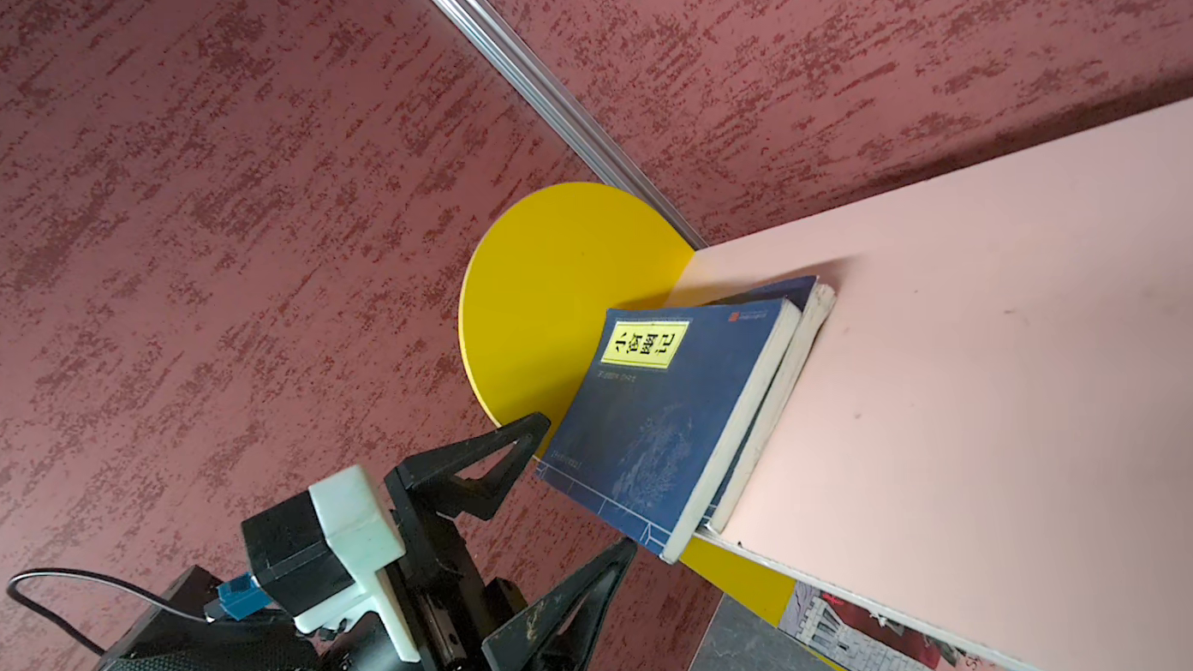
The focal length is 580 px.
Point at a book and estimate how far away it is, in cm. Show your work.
Pixel: (659, 417)
Opposite edges: (606, 521), (709, 305)
Size in pixels = √((709 - 606)² + (521 - 305)²) = 239 px
Physical size ≈ 12.6 cm
Depth = focal length · physical size / size in pixels = 580 · 12.6 / 239 = 30.6 cm
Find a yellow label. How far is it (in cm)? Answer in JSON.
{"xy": [641, 343], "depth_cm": 37.7}
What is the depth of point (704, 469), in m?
0.261
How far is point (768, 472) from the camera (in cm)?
26.0
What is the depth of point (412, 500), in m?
0.303
